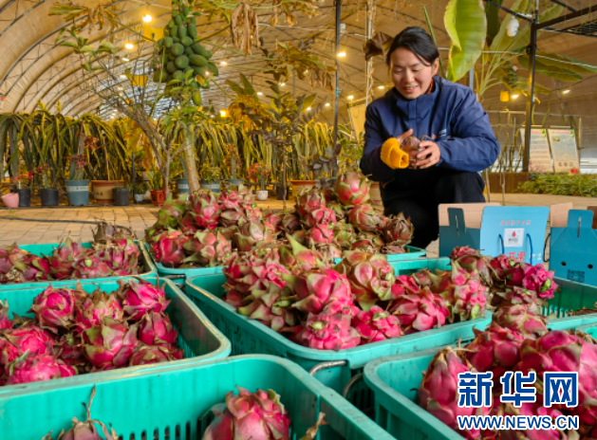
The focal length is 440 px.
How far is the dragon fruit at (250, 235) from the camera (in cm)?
121.1
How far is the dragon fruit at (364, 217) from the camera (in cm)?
154.6
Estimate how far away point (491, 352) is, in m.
0.633
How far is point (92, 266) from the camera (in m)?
1.086
